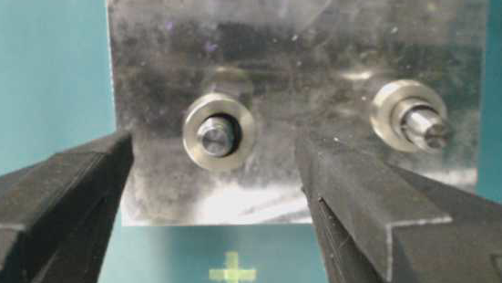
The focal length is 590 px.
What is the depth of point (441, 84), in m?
0.24
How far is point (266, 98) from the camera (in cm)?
24.0
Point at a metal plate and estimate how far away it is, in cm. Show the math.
Location: (312, 47)
Edges: (115, 107), (480, 96)
Size in pixels = √((480 - 115)² + (107 - 96)²) = 365 px
Actual size ≈ 14.7 cm
Depth = focal length · actual size / size in pixels = 590 · 14.7 / 365 = 23.8 cm
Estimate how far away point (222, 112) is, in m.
0.21
